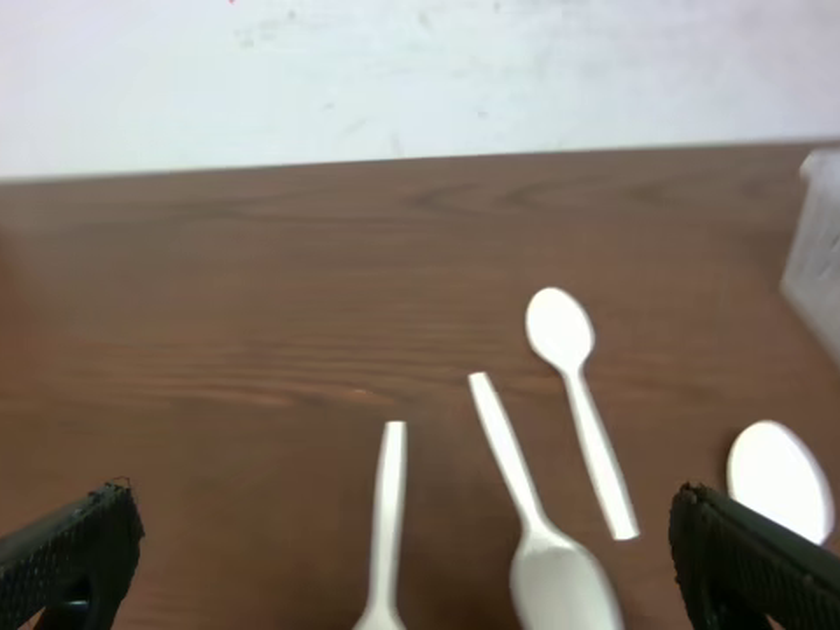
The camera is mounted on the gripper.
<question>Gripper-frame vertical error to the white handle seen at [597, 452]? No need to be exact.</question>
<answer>0.12 m down</answer>
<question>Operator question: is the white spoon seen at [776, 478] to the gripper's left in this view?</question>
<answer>Nope</answer>
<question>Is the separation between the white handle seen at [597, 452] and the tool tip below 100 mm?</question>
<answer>Nope</answer>
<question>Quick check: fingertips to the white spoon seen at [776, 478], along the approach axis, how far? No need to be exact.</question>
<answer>0.13 m</answer>
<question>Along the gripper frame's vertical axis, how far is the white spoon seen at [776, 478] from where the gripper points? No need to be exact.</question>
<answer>0.11 m down</answer>
